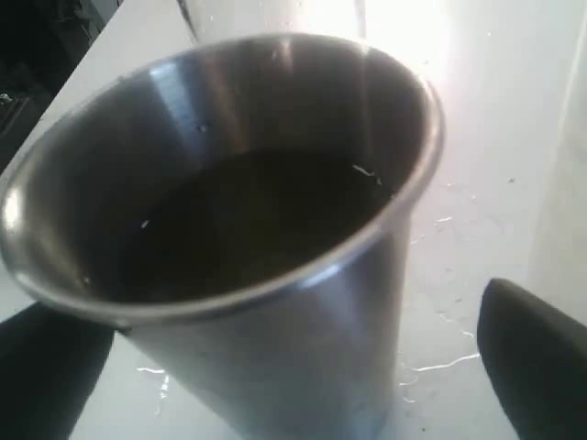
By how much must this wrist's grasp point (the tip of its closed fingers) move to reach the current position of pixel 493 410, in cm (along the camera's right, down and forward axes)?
(6.9, 4.0, 4.0)

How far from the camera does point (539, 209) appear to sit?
8.76 inches

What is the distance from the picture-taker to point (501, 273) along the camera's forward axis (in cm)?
19.9

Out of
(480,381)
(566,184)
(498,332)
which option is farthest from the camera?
(566,184)

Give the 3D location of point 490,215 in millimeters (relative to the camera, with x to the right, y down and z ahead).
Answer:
(98, 8, 225)

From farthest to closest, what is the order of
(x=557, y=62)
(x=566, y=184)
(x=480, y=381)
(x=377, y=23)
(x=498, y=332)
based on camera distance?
(x=377, y=23) → (x=557, y=62) → (x=566, y=184) → (x=480, y=381) → (x=498, y=332)

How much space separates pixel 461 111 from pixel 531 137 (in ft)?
0.154

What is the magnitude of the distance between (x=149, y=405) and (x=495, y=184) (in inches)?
7.74

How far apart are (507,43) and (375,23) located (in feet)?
0.403

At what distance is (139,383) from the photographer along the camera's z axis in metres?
0.195

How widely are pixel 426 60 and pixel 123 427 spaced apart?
1.023 ft

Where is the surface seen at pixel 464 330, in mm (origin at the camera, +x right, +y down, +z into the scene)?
(69, 52, 183)

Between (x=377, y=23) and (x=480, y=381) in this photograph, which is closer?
(x=480, y=381)

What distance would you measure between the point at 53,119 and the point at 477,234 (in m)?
0.363

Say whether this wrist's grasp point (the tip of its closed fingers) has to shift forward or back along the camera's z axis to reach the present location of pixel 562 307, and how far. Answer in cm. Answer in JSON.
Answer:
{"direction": "forward", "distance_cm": 6.0}

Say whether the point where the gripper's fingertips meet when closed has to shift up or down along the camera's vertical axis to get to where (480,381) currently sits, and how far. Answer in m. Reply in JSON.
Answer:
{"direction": "down", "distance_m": 0.033}

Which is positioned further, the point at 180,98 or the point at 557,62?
the point at 557,62

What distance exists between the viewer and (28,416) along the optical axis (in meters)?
0.086

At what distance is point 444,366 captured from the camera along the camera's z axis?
0.571 ft

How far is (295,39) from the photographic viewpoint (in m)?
0.126

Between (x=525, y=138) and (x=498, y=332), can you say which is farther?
(x=525, y=138)

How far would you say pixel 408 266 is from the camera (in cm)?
21.1

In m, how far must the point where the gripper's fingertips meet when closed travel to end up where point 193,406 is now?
0.089

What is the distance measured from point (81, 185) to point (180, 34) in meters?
0.429

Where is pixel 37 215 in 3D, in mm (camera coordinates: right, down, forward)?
(-54, 3, 96)

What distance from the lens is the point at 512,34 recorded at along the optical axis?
0.357 metres

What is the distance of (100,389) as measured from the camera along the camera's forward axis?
19.7cm
